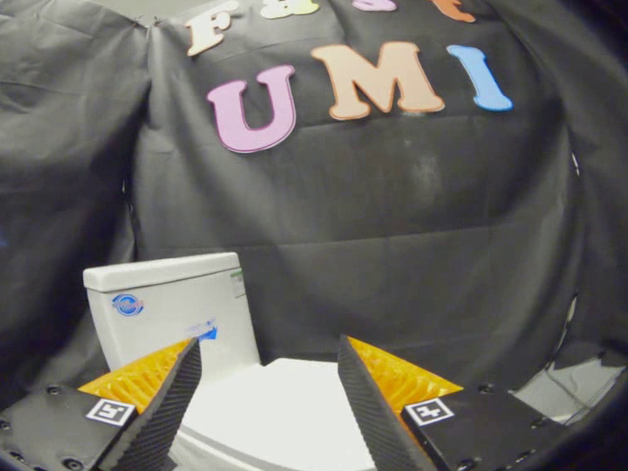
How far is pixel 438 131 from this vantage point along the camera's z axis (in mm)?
684

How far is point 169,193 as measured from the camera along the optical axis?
0.83 meters

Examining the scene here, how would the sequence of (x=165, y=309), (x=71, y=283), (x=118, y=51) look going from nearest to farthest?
(x=165, y=309) < (x=71, y=283) < (x=118, y=51)

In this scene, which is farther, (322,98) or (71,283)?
(322,98)

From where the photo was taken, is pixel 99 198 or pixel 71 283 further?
pixel 99 198

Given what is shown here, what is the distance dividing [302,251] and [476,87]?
81.1cm

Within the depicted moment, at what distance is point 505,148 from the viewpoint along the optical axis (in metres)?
0.66

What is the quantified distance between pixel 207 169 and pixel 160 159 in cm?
20.0

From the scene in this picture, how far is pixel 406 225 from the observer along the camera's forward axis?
732 mm

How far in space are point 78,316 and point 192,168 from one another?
64.0cm

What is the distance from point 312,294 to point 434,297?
0.35 metres

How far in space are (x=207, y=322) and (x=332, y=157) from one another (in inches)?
22.68

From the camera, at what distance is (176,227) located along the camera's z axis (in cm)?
81.3

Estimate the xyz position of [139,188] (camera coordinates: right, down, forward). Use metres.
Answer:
(-0.589, -0.187, 0.804)

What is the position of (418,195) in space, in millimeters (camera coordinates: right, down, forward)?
(290, -124, 721)

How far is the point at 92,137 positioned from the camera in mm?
602

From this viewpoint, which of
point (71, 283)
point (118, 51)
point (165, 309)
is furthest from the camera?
point (118, 51)

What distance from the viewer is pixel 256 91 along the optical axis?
760 millimetres

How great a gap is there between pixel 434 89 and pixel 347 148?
35.4 centimetres

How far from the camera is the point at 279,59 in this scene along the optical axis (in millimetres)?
718

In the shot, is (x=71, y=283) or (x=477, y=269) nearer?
(x=71, y=283)

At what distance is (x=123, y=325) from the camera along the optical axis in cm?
34.5

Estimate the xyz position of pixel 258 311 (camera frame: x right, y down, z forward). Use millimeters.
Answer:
(-159, 256, 780)
